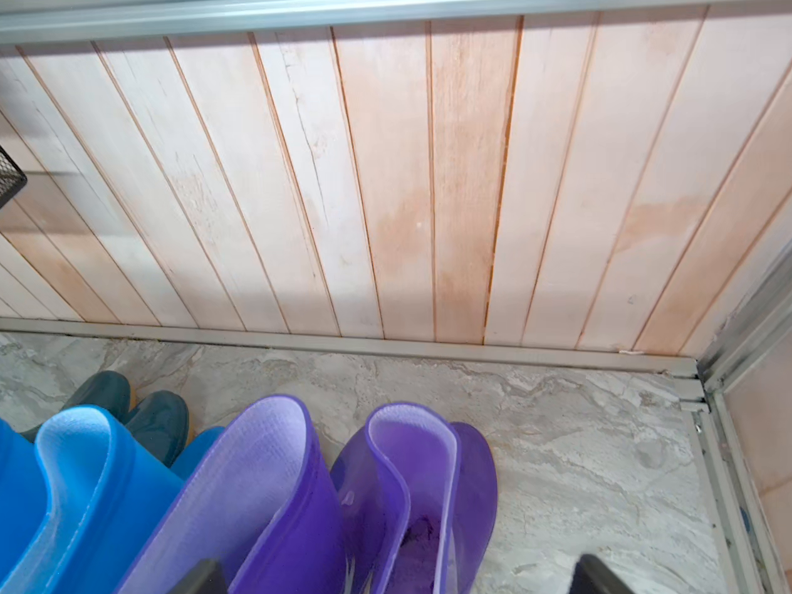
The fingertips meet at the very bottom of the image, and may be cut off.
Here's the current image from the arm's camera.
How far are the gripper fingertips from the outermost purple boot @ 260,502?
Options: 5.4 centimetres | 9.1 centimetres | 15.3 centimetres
15.3 centimetres
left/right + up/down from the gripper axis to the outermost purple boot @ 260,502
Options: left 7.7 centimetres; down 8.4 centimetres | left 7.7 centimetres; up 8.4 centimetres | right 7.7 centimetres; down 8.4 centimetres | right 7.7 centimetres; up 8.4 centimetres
left 7.7 centimetres; down 8.4 centimetres
